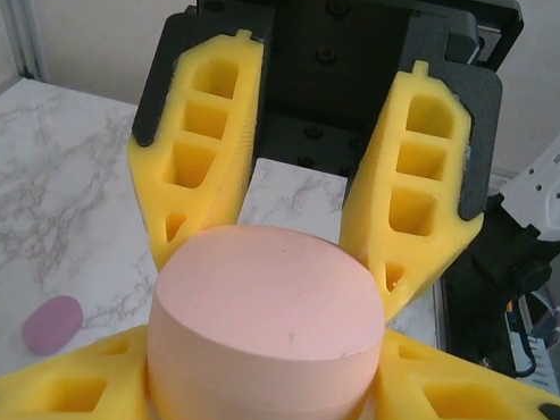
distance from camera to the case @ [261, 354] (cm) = 6
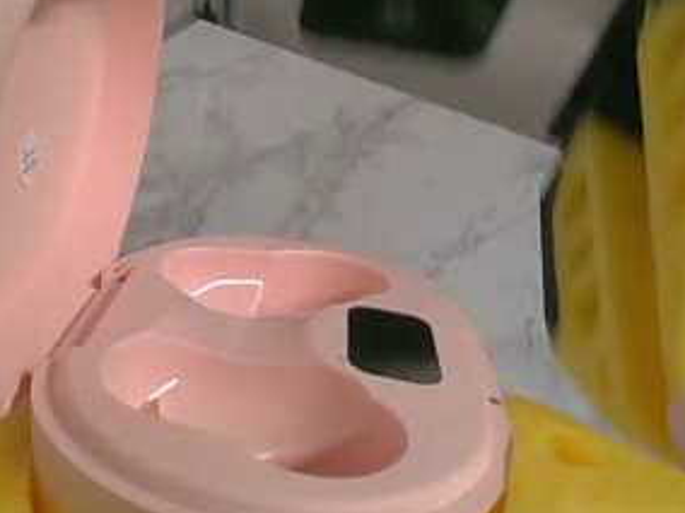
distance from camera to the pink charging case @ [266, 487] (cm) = 6
